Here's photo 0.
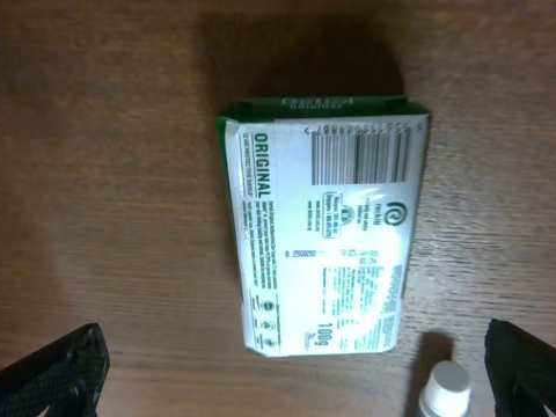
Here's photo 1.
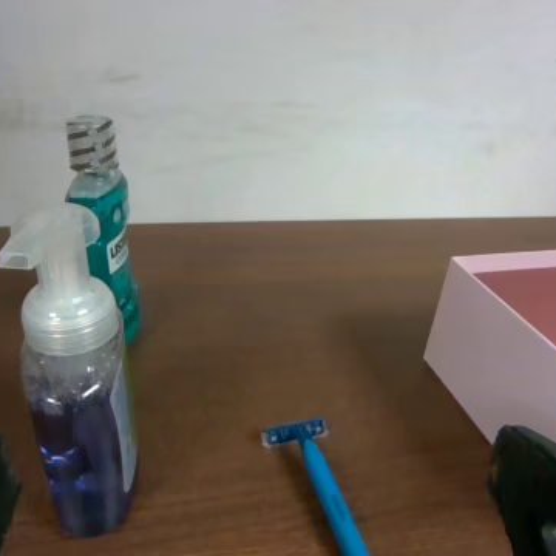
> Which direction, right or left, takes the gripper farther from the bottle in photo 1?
Right
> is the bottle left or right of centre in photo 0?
Right
